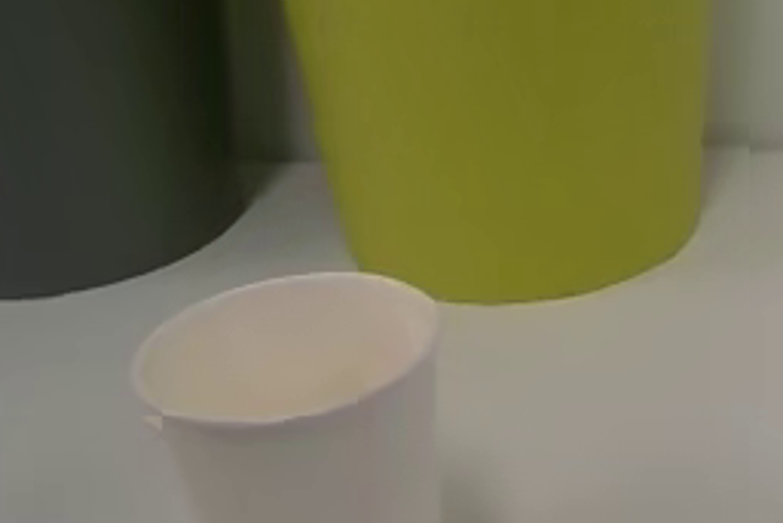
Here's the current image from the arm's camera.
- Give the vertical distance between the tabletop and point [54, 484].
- It's 0.0 inches up.
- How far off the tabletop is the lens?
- It's 8.2 inches up.
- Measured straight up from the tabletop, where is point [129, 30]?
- It's 4.3 inches up.
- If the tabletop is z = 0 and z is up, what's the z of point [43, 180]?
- Its height is 2.1 inches.
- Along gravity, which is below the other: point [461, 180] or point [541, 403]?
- Point [541, 403] is lower.
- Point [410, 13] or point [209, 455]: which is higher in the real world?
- It's point [410, 13].
